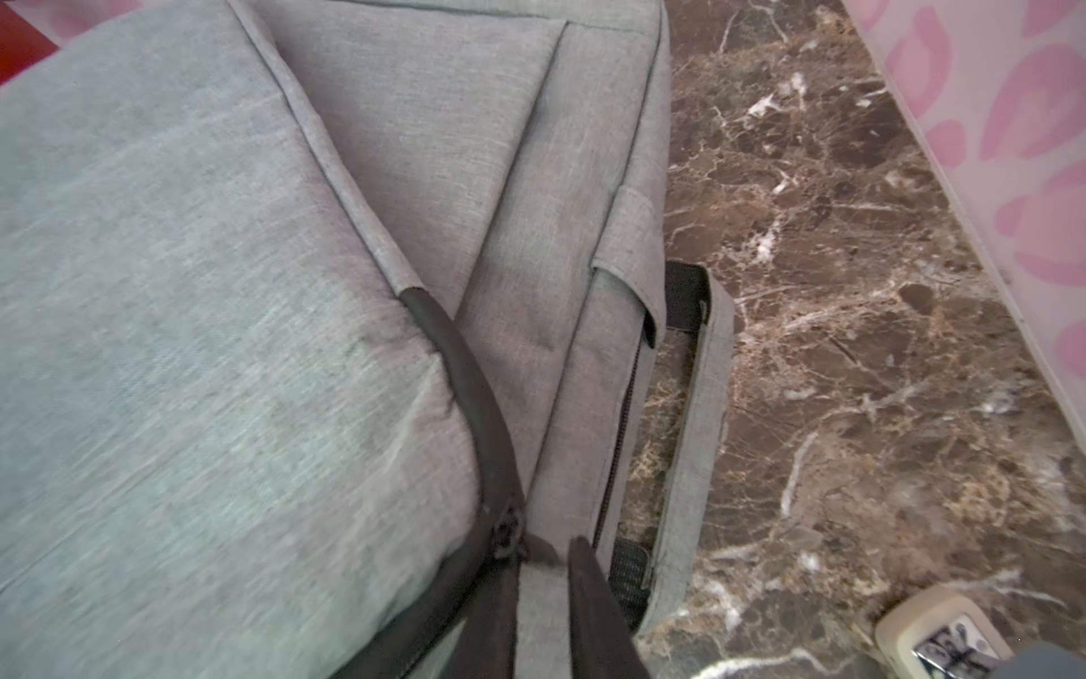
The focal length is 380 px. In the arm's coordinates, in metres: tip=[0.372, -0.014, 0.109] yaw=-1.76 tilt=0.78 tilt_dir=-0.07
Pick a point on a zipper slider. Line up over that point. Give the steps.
Zipper slider: at (506, 532)
Going straight down, the gripper lands at: (554, 533)
Error right in the picture ≈ -0.006 m
Error up in the picture ≈ 0.007 m
Picture right, in the arm's axes = (cos(yaw), sin(yaw)) = (cos(-1.76), sin(-1.76)) = (-0.188, -0.982)
Picture up, in the arm's axes = (-sin(yaw), cos(yaw)) = (0.982, -0.188)
Move = error right × picture right + error up × picture up = -0.006 × (-0.188, -0.982) + 0.007 × (0.982, -0.188) = (0.008, 0.005) m
Goal = tip + move = (0.372, -0.014) + (0.008, 0.005) = (0.380, -0.009) m
Distance to move = √(0.008² + 0.005²) = 0.009 m
Lined up already (within 0.02 m)? 0.009 < 0.02, so yes
